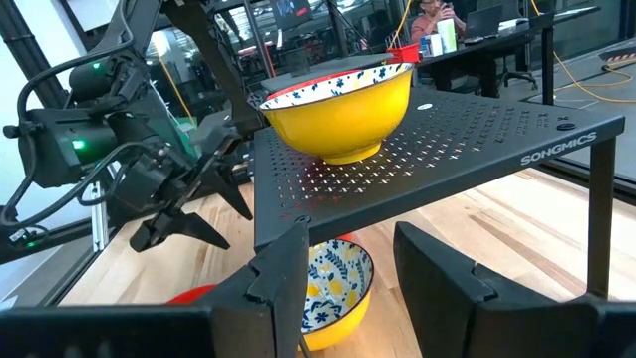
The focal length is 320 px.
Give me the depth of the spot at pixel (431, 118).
283 millimeters
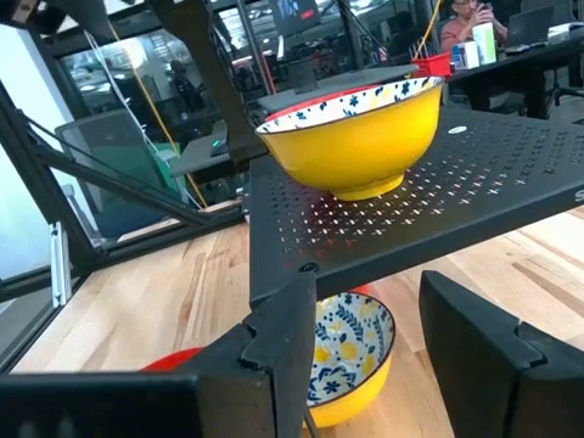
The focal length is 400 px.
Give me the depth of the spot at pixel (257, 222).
263 millimeters
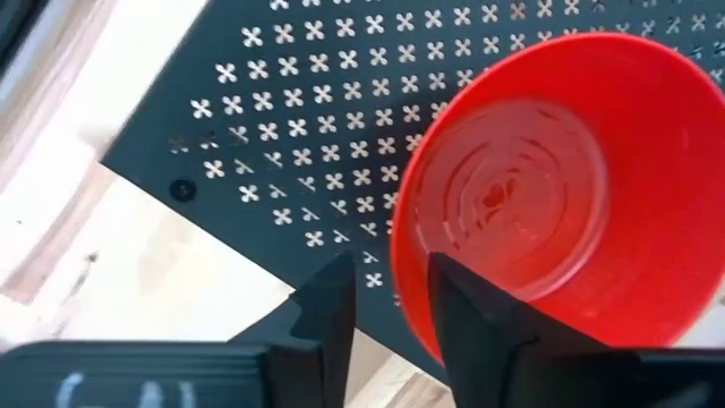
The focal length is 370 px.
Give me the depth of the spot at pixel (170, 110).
133 millimeters
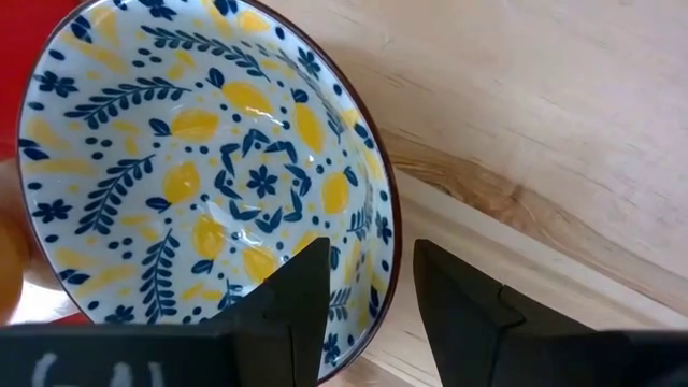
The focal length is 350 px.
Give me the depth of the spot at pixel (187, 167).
141 millimeters
